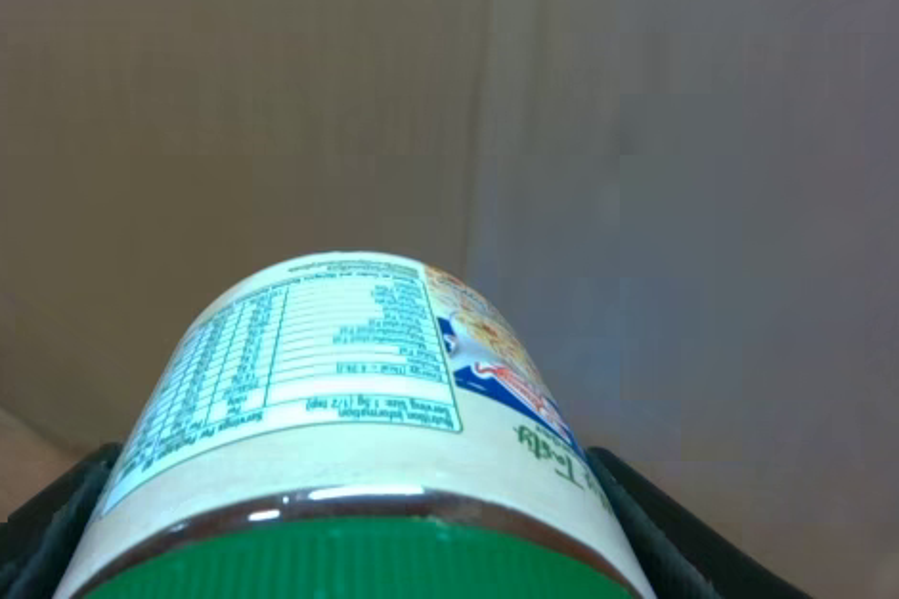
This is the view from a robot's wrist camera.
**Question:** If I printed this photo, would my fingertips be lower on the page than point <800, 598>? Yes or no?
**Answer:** No.

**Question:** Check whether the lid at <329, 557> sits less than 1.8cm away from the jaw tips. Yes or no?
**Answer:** No.

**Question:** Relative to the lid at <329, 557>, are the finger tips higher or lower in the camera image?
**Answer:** Higher.

